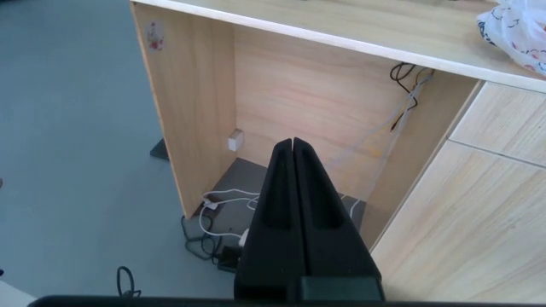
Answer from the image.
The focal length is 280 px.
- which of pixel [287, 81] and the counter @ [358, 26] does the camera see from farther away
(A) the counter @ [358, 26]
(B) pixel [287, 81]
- B
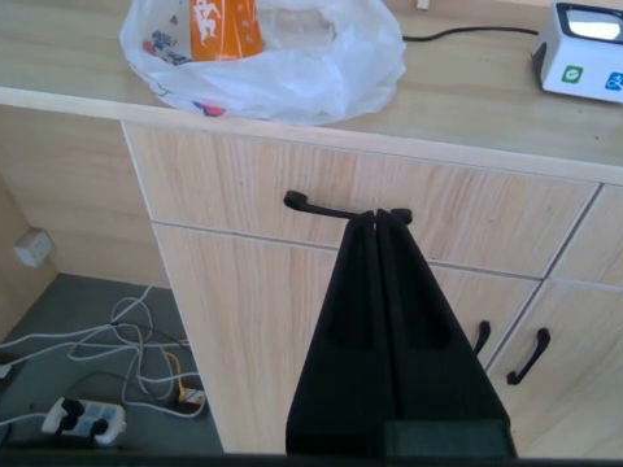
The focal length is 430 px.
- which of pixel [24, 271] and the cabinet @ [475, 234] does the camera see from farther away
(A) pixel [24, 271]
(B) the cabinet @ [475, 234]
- A
